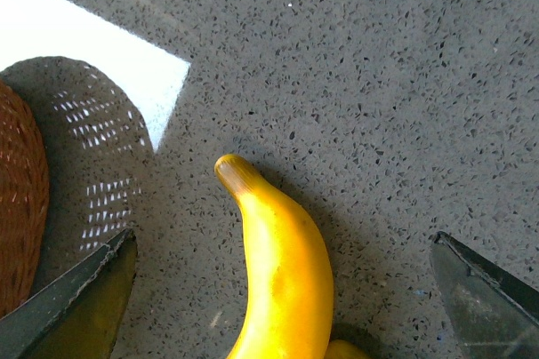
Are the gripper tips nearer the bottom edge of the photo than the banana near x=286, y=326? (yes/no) no
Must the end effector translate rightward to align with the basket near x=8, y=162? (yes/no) no
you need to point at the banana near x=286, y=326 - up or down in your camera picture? down
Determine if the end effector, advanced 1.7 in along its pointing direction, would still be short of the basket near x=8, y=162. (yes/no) yes
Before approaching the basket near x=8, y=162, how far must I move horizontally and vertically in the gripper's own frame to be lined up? left 5.7 in; down 1.1 in
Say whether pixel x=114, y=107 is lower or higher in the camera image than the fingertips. higher
